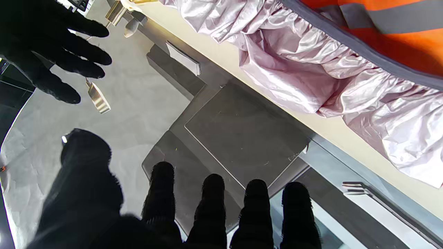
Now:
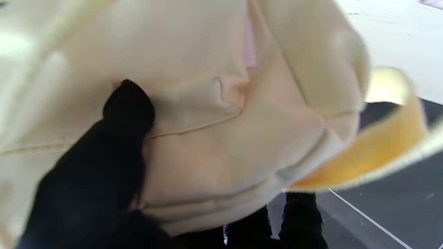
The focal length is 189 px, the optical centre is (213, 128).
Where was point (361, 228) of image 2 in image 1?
[230, 183]
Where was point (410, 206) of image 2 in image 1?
[258, 168]
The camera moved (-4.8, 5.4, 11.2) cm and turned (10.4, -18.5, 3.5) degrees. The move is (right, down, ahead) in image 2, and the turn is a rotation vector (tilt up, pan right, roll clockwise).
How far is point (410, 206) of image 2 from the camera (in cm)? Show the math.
In image 1: (258, 168)
Lens distortion: too large to triangulate
Estimated depth ≈ 31.1 cm
